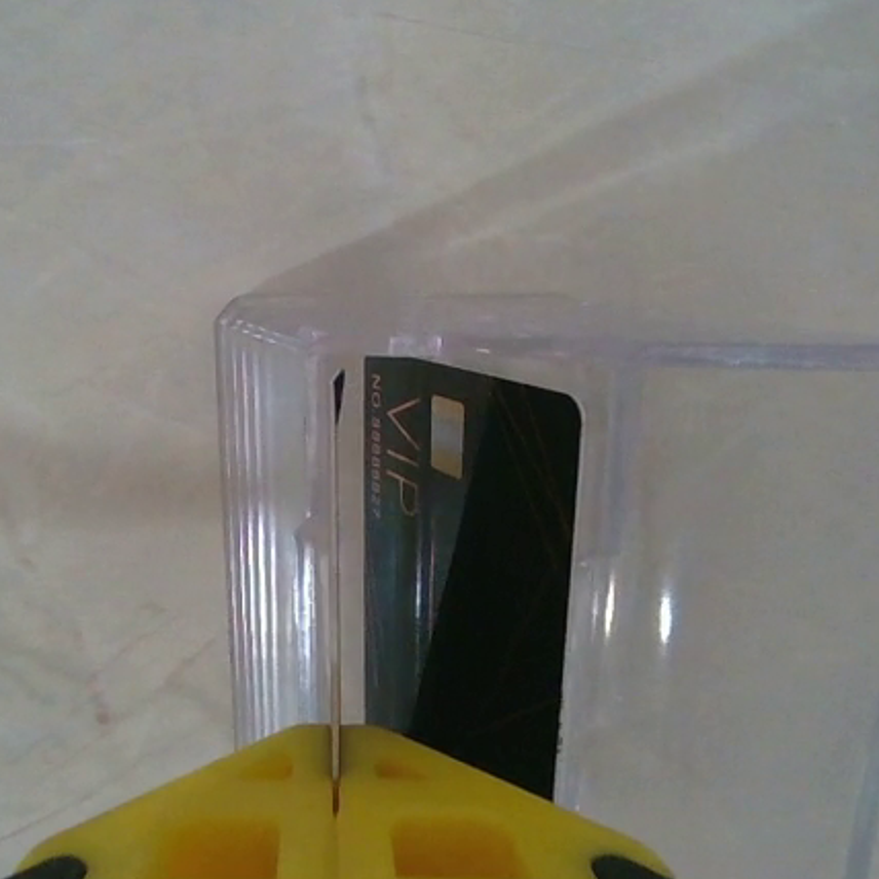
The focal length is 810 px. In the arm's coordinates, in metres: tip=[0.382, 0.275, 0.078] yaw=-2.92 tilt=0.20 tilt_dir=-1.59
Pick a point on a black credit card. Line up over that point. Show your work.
Black credit card: at (477, 590)
Where the gripper would land: (317, 569)
Error right in the image ≈ 0.023 m
Error up in the image ≈ 0.009 m (as if seen from straight overhead; perspective puts the point's pixel below the landing spot)
Image right, in the arm's axes = (cos(yaw), sin(yaw)) = (cos(-2.92), sin(-2.92)) = (-0.976, -0.220)
Image up, in the arm's axes = (-sin(yaw), cos(yaw)) = (0.220, -0.976)
Move = error right × image right + error up × image up = 0.023 × (-0.976, -0.220) + 0.009 × (0.220, -0.976) = (-0.020, -0.014) m
New position = tip + move = (0.382, 0.275) + (-0.020, -0.014) = (0.362, 0.261) m
Distance to move = √((-0.020)² + (-0.014)²) = 0.024 m
Lined up before moving (within 0.02 m)? 0.024 ≥ 0.02, so no
